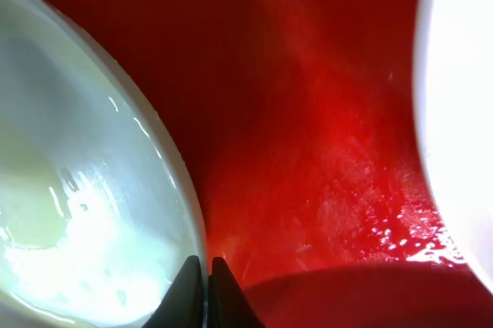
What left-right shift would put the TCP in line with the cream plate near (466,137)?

0.058 m to the right

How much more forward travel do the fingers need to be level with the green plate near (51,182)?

About 0.033 m

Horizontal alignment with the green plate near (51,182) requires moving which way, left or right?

Left

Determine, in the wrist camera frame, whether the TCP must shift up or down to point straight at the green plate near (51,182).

Up

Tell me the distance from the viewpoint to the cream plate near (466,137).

About 0.065 m

